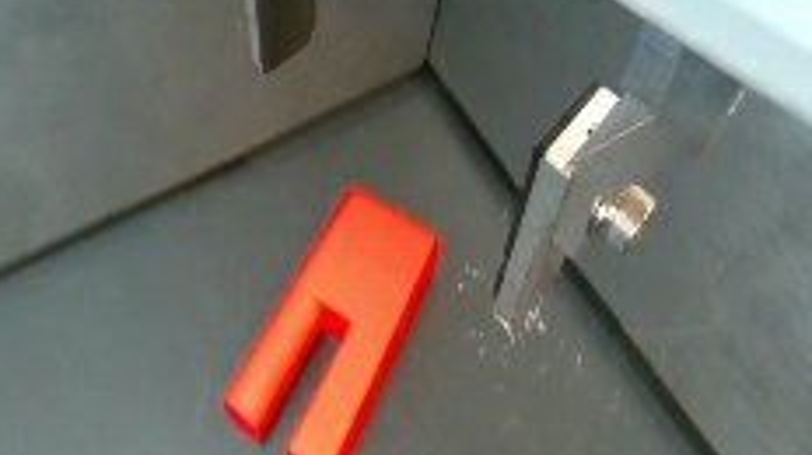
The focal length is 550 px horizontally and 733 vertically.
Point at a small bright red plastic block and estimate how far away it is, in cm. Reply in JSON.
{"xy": [365, 274], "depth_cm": 24.7}
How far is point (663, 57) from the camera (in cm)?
8.9
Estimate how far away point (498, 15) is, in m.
0.303
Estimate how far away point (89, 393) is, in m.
0.242
